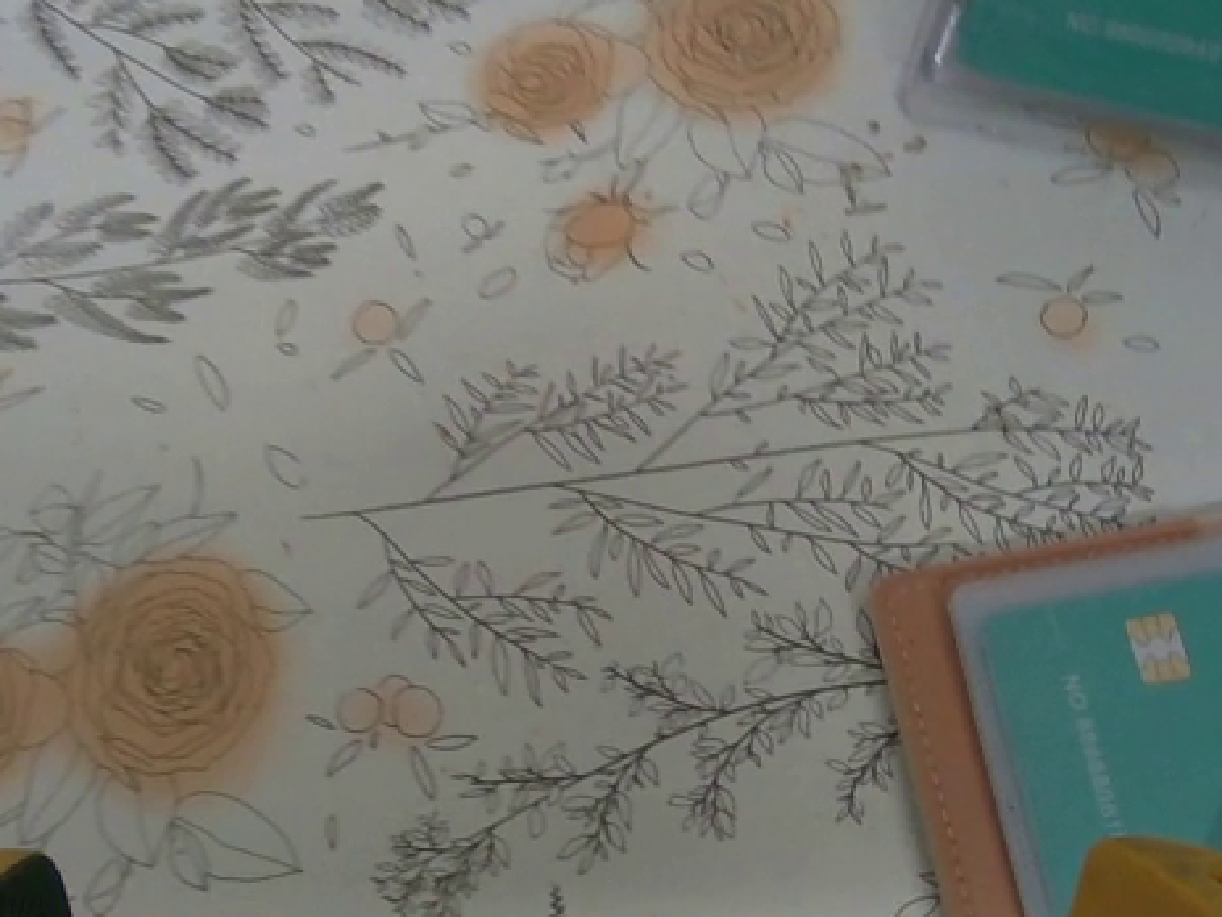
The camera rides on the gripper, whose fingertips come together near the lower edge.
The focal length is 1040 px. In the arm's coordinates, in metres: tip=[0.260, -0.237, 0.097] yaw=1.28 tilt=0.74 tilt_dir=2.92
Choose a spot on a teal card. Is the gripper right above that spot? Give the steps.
Teal card: pixel (1178, 707)
Spot straight below the gripper: (604, 865)
Error right in the image: about 0.095 m
Error up in the image: about 0.023 m
Image right, in the arm's axes = (cos(yaw), sin(yaw)) = (cos(1.28), sin(1.28)) = (0.287, 0.958)
Image up, in the arm's axes = (-sin(yaw), cos(yaw)) = (-0.958, 0.287)
Move = error right * image right + error up * image up = 0.095 * (0.287, 0.958) + 0.023 * (-0.958, 0.287) = (0.005, 0.098) m
New position = tip + move = (0.260, -0.237) + (0.005, 0.098) = (0.265, -0.139) m
Length of the move = sqrt(0.005^2 + 0.098^2) = 0.098 m
Lined up (within 0.02 m)? 0.098 >= 0.02, so no
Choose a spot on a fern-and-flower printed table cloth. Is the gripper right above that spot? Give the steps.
Fern-and-flower printed table cloth: pixel (354, 367)
Spot straight below the gripper: (604, 865)
Error right in the image: about -0.046 m
Error up in the image: about 0.095 m
Image right, in the arm's axes = (cos(yaw), sin(yaw)) = (cos(1.28), sin(1.28)) = (0.287, 0.958)
Image up, in the arm's axes = (-sin(yaw), cos(yaw)) = (-0.958, 0.287)
Move = error right * image right + error up * image up = -0.046 * (0.287, 0.958) + 0.095 * (-0.958, 0.287) = (-0.104, -0.017) m
New position = tip + move = (0.260, -0.237) + (-0.104, -0.017) = (0.156, -0.254) m
Length of the move = sqrt((-0.104)^2 + (-0.017)^2) = 0.105 m
Lined up (within 0.02 m)? 0.105 >= 0.02, so no
